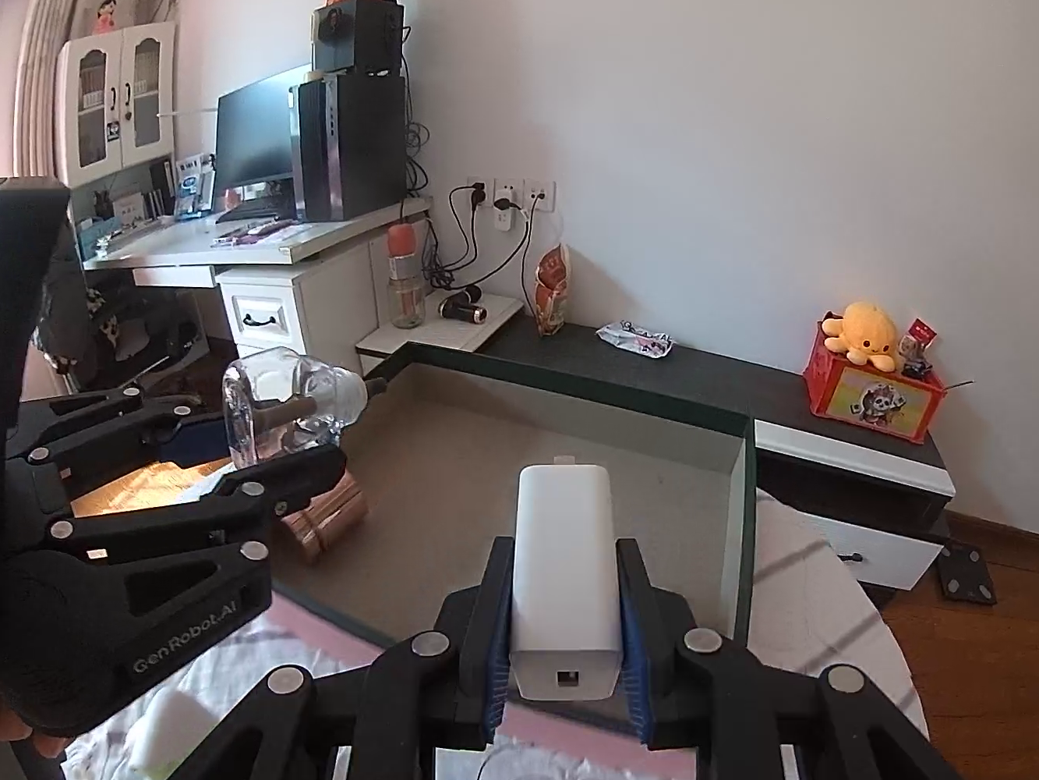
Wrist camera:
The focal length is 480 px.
Someone says the white charger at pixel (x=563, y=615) is farther from the camera than the bottle at pixel (x=408, y=308). Are they right? no
Does the white charger fail to be nearer the camera than the bottle at pixel (x=408, y=308)? no
